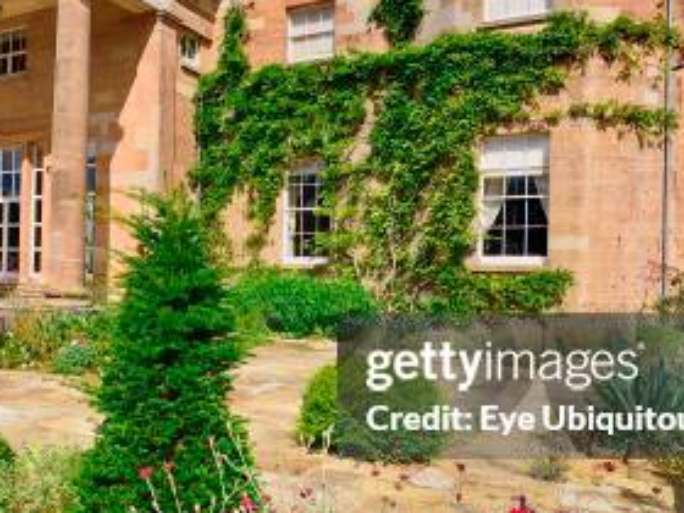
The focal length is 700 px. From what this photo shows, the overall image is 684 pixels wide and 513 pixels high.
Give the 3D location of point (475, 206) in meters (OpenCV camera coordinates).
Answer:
(2.33, -0.95, 13.54)

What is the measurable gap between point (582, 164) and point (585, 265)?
170cm

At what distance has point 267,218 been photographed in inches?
585

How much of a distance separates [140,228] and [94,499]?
3.42 feet

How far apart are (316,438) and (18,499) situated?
110 inches

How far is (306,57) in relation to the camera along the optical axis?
15280 millimetres

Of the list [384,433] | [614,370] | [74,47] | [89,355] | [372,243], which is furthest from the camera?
[372,243]

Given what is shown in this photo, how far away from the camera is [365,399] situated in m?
5.93

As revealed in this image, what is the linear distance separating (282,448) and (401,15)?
1071 cm

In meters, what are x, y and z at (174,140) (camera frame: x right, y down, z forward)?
(-3.55, -2.47, 14.38)

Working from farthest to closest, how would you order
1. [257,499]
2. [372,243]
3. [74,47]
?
[372,243] → [74,47] → [257,499]

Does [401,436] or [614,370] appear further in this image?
[614,370]

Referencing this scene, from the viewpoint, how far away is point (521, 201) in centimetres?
1348

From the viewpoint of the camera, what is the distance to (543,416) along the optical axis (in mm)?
7348

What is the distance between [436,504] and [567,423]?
260cm

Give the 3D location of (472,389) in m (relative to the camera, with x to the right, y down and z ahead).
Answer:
(1.36, 1.45, 8.25)

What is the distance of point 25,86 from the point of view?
1476cm

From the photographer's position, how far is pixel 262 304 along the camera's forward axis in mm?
13212

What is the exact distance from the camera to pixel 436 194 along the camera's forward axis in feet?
45.0

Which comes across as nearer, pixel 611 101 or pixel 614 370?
pixel 614 370

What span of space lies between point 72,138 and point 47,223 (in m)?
1.72

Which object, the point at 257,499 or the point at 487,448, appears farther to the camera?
the point at 487,448

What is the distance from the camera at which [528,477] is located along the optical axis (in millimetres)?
5765
